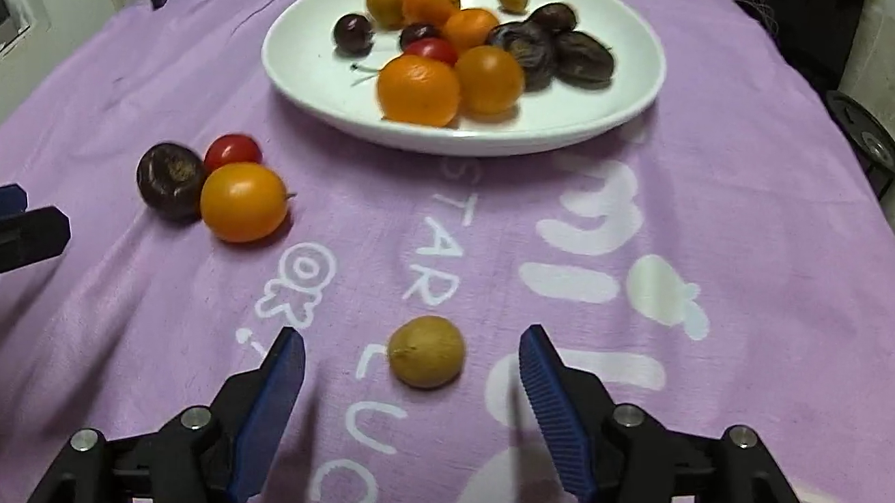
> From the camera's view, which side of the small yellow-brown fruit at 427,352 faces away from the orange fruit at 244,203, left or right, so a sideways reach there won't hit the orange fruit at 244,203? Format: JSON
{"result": "right"}
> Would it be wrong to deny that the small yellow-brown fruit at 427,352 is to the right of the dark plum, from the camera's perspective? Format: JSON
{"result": "yes"}
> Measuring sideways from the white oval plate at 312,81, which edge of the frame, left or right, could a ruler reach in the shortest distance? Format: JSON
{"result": "left"}
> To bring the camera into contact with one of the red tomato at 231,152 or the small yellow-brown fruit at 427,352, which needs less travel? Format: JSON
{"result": "the small yellow-brown fruit"}
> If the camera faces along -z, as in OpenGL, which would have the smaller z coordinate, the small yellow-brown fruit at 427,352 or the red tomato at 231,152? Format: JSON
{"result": "the red tomato"}
